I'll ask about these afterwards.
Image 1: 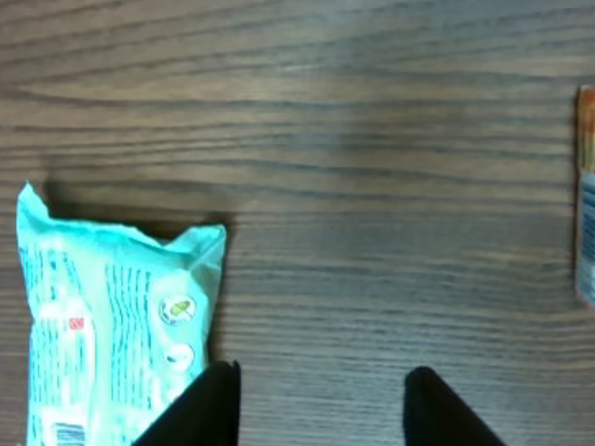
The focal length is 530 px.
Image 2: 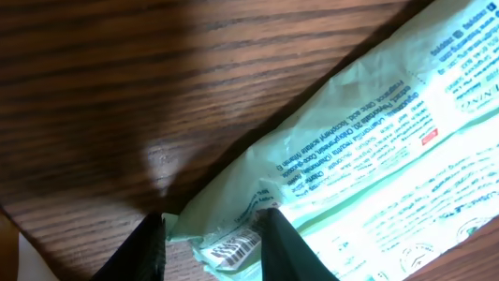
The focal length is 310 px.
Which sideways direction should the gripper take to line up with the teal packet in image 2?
right
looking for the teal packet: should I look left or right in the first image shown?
left
